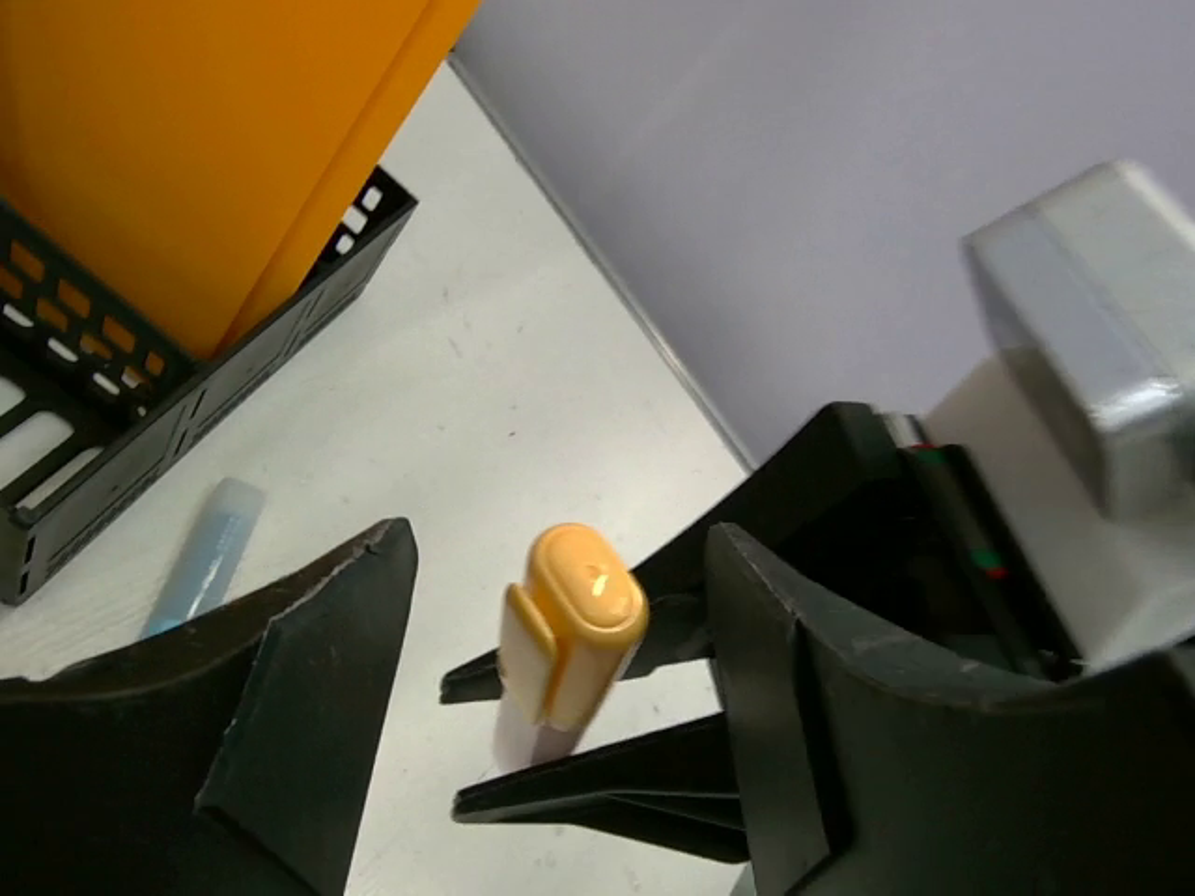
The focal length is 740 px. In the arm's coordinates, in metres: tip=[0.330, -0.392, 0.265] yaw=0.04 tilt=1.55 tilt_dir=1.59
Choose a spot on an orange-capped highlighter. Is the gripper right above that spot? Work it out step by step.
Orange-capped highlighter: pixel (576, 618)
Spot straight below the gripper: (227, 774)
Error right in the picture ≈ -0.010 m (as if seen from straight overhead; perspective puts the point's pixel right of the landing spot)
Error up in the picture ≈ -0.029 m (as if seen from straight overhead; perspective puts the point's pixel above the landing spot)
Picture right, in the arm's axes = (cos(yaw), sin(yaw)) = (cos(0.04), sin(0.04)) = (0.999, 0.040)
Picture up, in the arm's axes = (-sin(yaw), cos(yaw)) = (-0.040, 0.999)
Move = error right × picture right + error up × picture up = -0.010 × (0.999, 0.040) + (-0.029) × (-0.040, 0.999) = (-0.009, -0.029) m
Target = tip + move = (0.330, -0.392) + (-0.009, -0.029) = (0.321, -0.421) m
Length of the move = √((-0.009)² + (-0.029)²) = 0.030 m
Lined up (within 0.02 m)? 0.030 ≥ 0.02, so no
